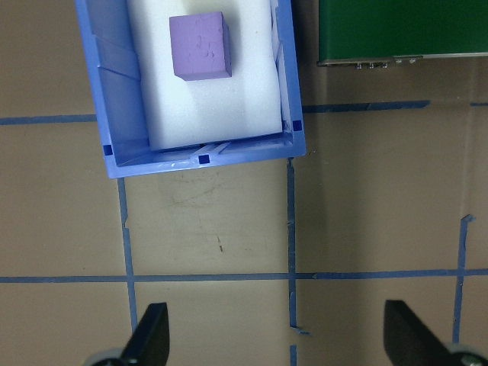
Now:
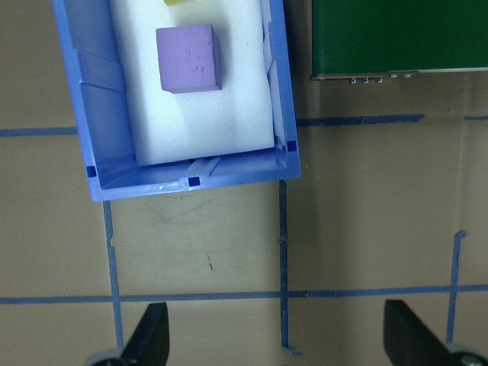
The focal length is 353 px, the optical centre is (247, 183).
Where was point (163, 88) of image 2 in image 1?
[176, 74]
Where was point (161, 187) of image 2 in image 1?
[173, 164]
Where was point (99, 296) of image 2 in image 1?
[115, 276]
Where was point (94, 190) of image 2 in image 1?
[111, 167]
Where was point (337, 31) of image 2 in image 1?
[343, 17]
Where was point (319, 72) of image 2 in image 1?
[326, 57]
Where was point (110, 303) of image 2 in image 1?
[125, 283]
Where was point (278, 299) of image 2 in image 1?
[286, 280]
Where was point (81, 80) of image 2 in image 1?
[99, 64]
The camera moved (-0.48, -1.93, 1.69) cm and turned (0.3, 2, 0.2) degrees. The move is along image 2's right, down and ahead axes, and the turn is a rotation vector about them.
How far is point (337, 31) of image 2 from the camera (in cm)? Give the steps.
In image 1: (343, 17)
Lens distortion: small
Without the rotation = (343, 17) rotated by (-0.3, -2, -0.2) degrees = (329, 20)
Shift in y = 20 - 31 = -11 px
Pixels from centre = 20 - 183 = -163 px
Depth = (focal length * move down - pixels from centre * move ahead) / shift = (353 * (-1.93) - (-163) * 1.69) / (-11) = (-681.29 - (-275.47)) / (-11) = -405.82 / (-11) = 36.9 cm
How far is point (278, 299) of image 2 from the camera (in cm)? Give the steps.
In image 1: (286, 280)
Lens distortion: small
Without the rotation = (286, 280) rotated by (-0.3, -2, -0.2) degrees = (274, 282)
Shift in y = 282 - 299 = -17 px
Pixels from centre = 282 - 183 = 99 px
Depth = (focal length * move down - pixels from centre * move ahead) / shift = (353 * (-1.93) - 99 * 1.69) / (-17) = (-681.29 - 167.31) / (-17) = -848.6 / (-17) = 49.9 cm
